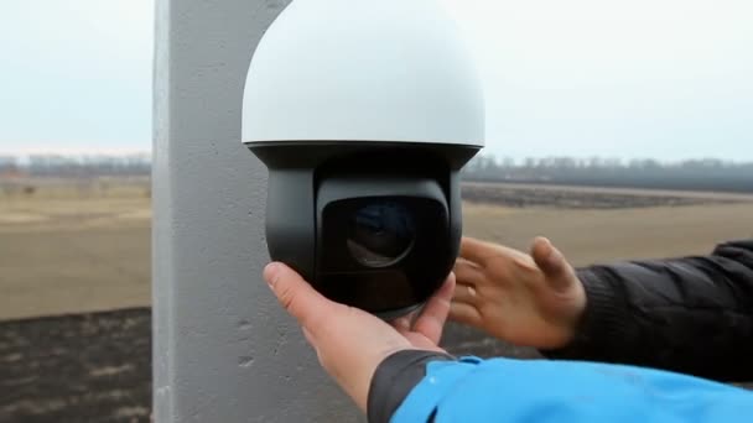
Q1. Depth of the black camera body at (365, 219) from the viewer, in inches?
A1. approximately 34.6 in

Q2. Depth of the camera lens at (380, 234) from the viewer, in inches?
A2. approximately 34.9 in

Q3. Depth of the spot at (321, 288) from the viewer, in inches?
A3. approximately 35.0 in

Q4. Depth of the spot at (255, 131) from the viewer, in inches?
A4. approximately 34.9 in

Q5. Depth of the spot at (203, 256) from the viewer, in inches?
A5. approximately 40.8 in

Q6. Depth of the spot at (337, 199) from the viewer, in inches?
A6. approximately 34.3 in

